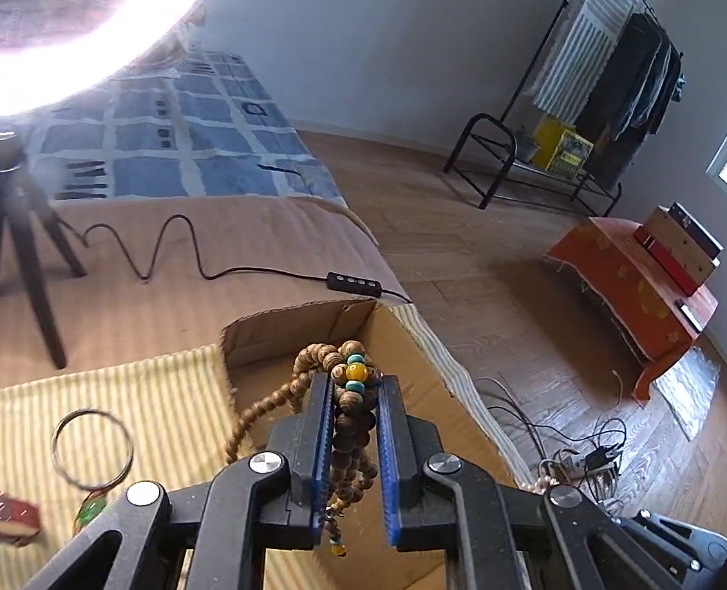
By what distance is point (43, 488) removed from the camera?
196 mm

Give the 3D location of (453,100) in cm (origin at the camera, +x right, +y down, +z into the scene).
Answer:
(47.8, -102.0, 187.9)

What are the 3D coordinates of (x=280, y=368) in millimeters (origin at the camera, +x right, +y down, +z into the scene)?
(-76, 68, 357)

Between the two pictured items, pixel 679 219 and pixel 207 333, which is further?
pixel 679 219

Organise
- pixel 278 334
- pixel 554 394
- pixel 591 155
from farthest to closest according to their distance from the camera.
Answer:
1. pixel 591 155
2. pixel 554 394
3. pixel 278 334

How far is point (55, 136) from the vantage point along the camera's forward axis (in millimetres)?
511

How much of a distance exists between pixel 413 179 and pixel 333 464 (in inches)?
67.40

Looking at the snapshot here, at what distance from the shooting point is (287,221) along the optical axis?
0.54 metres

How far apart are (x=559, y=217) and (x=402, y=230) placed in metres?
1.42

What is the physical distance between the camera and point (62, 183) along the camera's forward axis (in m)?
0.44

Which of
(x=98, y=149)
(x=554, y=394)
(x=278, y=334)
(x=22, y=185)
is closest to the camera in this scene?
(x=22, y=185)

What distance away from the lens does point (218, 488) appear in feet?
0.22

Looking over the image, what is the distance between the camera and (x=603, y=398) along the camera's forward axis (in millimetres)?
1089

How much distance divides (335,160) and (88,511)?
1.53 m

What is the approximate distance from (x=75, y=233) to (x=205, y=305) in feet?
0.65

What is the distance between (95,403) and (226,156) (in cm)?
50.8

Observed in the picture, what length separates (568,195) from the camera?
271.9 centimetres

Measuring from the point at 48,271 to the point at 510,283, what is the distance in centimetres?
134.5

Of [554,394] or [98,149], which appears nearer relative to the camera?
[98,149]

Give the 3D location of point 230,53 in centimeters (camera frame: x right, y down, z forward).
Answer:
(-50.5, -93.0, 126.0)

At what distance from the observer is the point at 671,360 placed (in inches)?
43.46

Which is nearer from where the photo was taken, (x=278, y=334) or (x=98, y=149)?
(x=278, y=334)

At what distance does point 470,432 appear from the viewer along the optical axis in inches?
12.79
